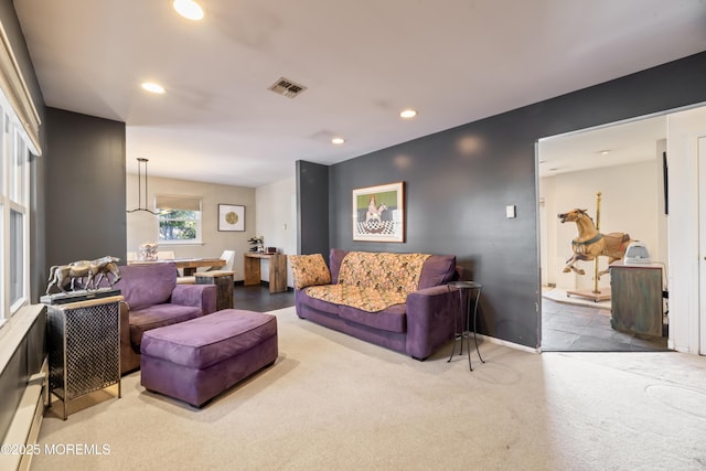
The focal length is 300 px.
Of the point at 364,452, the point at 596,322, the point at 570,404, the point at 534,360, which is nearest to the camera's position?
the point at 364,452

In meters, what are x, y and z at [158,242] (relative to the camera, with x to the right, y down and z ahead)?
(-3.98, 0.14, 6.04)

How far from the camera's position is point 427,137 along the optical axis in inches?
143

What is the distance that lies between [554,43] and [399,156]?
7.16 ft

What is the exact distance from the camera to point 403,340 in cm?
273

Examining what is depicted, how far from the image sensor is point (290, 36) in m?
1.80

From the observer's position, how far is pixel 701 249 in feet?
8.59

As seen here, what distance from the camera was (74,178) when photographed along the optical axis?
2836mm

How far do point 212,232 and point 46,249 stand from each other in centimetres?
407

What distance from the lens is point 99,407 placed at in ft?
6.29

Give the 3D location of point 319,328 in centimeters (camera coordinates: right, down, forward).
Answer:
(-41, 113, 360)

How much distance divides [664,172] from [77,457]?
5.62 m

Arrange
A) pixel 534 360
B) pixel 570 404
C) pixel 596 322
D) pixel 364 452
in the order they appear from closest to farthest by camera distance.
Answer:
pixel 364 452 → pixel 570 404 → pixel 534 360 → pixel 596 322

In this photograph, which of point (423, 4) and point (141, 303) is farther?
point (141, 303)

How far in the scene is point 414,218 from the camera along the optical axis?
382cm

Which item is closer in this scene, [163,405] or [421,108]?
[163,405]

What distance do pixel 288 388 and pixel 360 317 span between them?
1050mm

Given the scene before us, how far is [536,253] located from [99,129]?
14.6ft

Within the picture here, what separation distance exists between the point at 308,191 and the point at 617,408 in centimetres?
415

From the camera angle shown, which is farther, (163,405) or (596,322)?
(596,322)

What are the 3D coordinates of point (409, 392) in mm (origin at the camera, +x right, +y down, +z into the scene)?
(404, 1115, 2102)

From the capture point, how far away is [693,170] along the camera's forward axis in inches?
103

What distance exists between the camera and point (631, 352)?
2801mm
